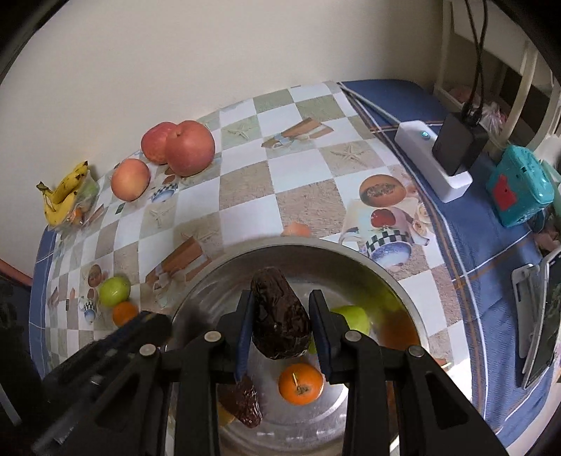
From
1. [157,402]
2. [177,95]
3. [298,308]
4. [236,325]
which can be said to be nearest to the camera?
[157,402]

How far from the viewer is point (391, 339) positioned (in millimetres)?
152

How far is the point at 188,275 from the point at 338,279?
159 mm

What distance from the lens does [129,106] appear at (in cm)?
28.3

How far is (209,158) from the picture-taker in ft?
0.897

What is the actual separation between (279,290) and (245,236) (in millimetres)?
115

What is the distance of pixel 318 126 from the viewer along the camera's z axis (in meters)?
0.280

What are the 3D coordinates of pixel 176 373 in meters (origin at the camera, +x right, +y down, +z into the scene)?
(-0.038, 0.048, 0.062)

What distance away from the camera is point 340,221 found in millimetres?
206

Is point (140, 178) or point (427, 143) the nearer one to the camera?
point (427, 143)

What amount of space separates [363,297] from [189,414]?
163 mm

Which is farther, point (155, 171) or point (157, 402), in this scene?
point (155, 171)

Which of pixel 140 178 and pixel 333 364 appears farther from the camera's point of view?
pixel 140 178

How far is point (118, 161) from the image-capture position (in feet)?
1.253

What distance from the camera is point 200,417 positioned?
0.041 meters

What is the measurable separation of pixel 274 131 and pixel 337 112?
104 mm

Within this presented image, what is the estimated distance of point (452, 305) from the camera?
0.152 metres

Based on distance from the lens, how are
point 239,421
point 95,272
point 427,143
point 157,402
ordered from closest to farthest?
point 157,402 < point 239,421 < point 427,143 < point 95,272

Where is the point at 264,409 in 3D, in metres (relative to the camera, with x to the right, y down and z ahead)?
(-0.014, 0.157, 0.156)

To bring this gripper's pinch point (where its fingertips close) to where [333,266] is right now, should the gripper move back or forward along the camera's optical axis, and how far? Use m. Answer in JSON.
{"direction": "forward", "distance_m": 0.049}

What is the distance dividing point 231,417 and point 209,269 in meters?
0.143

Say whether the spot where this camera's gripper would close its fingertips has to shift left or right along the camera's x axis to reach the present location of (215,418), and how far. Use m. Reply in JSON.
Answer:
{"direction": "left", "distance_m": 0.020}

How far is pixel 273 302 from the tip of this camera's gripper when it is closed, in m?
0.017

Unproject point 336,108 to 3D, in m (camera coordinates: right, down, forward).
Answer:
(0.090, -0.209, 0.285)

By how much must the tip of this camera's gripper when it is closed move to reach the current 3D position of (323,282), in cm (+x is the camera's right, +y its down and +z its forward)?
(3.8, 0.1, 6.0)

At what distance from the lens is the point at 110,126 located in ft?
0.987

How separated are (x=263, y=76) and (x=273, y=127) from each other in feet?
0.422
